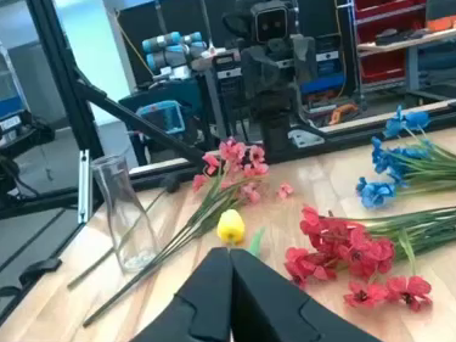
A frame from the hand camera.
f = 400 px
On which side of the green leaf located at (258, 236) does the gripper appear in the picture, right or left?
left
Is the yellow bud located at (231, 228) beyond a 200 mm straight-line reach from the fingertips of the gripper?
yes
